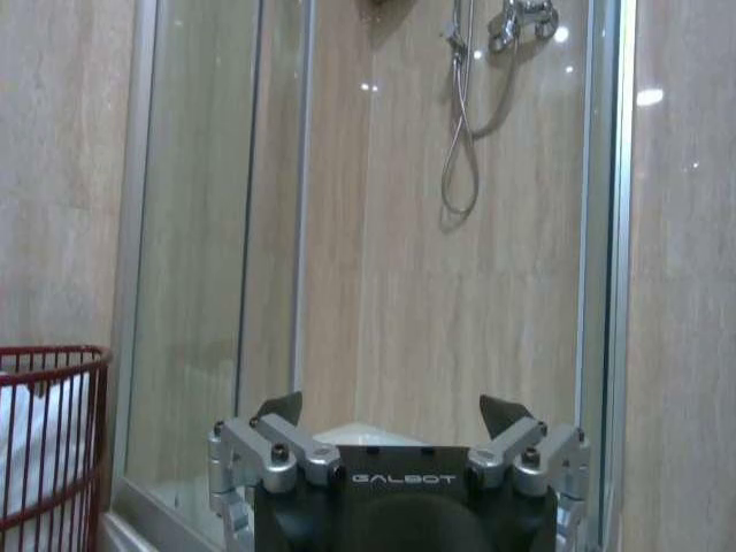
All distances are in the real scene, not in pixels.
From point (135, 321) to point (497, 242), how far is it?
945 millimetres

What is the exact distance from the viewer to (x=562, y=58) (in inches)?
43.03

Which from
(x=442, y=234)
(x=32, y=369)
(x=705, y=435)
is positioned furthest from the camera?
(x=442, y=234)

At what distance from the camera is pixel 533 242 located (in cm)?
109.9

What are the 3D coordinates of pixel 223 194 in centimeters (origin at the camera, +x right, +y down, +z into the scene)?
(-25.6, -11.0, 62.1)

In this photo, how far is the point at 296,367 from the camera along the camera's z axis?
0.538 m

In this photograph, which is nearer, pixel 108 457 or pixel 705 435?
pixel 108 457

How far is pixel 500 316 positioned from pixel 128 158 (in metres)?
0.973

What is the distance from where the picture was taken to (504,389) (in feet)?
3.612

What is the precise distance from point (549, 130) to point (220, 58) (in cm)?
89.5

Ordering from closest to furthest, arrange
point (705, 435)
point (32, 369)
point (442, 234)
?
point (32, 369) → point (705, 435) → point (442, 234)

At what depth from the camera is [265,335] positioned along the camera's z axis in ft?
1.816

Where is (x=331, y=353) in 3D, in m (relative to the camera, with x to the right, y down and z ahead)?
(-0.154, 0.172, 1.250)

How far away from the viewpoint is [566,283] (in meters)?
1.045

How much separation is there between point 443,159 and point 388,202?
219mm

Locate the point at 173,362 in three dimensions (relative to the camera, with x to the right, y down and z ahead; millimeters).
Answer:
(-368, 105, 671)

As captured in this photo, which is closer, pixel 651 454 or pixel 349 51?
pixel 651 454

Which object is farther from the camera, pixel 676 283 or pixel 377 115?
pixel 377 115

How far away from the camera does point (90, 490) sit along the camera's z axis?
0.613m

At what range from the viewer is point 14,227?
0.616m

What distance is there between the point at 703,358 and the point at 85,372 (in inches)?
48.53

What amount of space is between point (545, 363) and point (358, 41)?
3.314 ft

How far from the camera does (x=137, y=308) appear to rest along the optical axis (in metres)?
0.725
